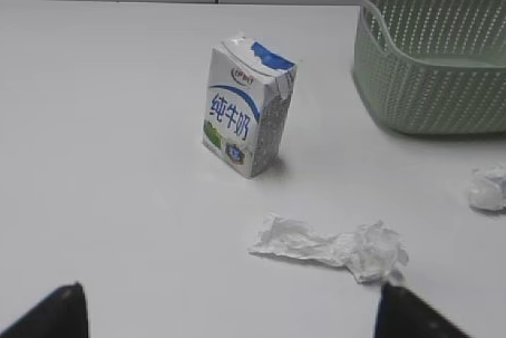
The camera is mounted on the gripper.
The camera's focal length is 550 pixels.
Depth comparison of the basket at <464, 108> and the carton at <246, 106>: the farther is the basket.
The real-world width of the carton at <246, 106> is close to 6.2 centimeters.
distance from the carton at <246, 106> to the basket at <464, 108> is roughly 21.5 centimeters
